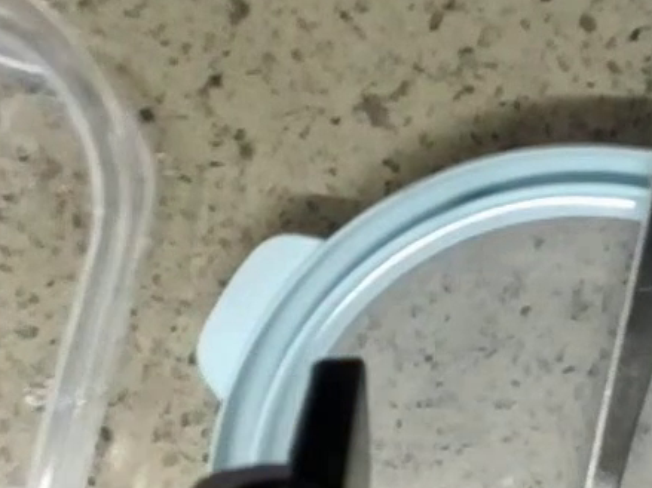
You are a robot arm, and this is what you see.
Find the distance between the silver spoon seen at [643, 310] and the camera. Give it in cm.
25.0 centimeters
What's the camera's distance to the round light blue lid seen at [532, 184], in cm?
25.8 centimeters
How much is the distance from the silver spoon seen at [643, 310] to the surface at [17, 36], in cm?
16.8 centimeters
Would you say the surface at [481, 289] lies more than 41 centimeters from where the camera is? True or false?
false
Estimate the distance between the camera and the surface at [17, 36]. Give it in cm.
28.5 centimeters
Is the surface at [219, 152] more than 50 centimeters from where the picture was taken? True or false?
false
